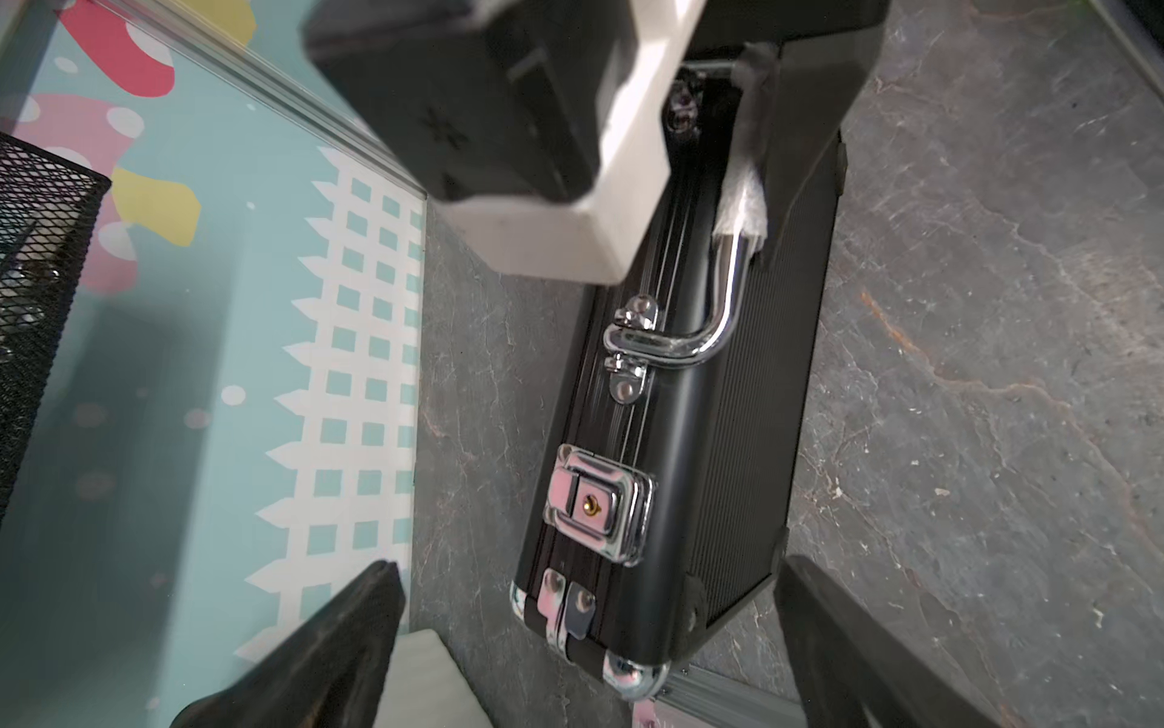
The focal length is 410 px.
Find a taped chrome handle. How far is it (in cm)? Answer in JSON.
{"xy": [664, 350], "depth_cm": 12.9}
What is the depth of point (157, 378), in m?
0.409
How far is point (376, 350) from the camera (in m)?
0.605
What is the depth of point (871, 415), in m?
0.276
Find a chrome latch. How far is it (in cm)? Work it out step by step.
Pixel: (600, 494)
Edge pixels: (548, 487), (647, 524)
Size in pixels = √((647 − 548)² + (524 − 487)²) = 106 px
True size ≈ 3.6 cm
Distance from the camera = focal length × true size ÷ size in pixels = 410 × 3.6 ÷ 106 = 13.9 cm
